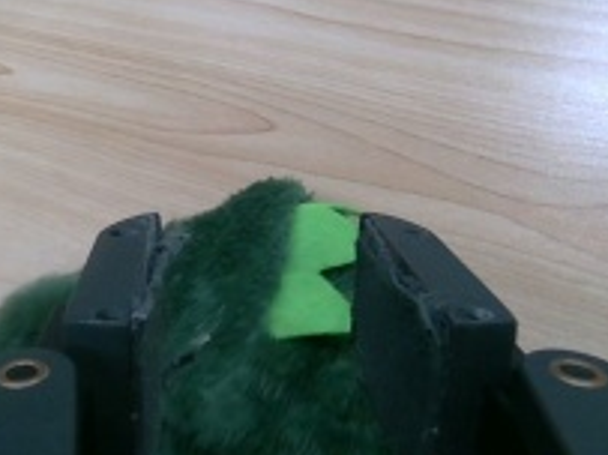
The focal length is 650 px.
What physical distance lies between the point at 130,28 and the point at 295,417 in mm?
160

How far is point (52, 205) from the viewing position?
0.18 metres

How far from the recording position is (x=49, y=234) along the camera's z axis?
175 millimetres

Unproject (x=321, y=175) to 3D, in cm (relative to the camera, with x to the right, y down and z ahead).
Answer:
(0.4, -1.4, 18.2)

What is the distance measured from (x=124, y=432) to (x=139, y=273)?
0.02 meters

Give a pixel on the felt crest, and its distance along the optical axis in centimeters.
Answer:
[315,276], 12.9 centimeters

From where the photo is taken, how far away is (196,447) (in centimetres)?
10.6

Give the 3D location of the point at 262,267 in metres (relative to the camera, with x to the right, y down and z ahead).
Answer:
(-0.008, 0.008, 0.124)

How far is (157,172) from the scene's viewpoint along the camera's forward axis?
0.607 ft

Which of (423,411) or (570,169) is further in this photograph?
(570,169)

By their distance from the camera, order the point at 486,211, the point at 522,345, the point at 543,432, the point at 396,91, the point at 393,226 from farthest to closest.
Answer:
the point at 396,91 > the point at 486,211 > the point at 522,345 > the point at 393,226 > the point at 543,432

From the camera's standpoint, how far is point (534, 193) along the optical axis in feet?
0.57

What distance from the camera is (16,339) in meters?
0.13

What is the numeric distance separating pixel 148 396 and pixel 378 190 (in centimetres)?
11.2

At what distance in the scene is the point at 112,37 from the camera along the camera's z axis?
219 millimetres

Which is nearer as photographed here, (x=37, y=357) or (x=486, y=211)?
(x=37, y=357)

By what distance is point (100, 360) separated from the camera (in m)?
0.07
